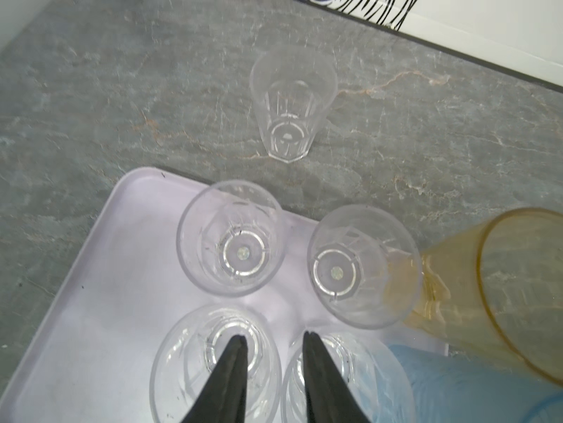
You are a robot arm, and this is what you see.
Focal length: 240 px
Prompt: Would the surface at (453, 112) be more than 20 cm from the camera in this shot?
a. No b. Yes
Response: b. Yes

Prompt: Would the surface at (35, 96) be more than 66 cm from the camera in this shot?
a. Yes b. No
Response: b. No

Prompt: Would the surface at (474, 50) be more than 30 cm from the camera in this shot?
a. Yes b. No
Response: a. Yes

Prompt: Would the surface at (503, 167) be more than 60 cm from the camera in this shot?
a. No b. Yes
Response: a. No

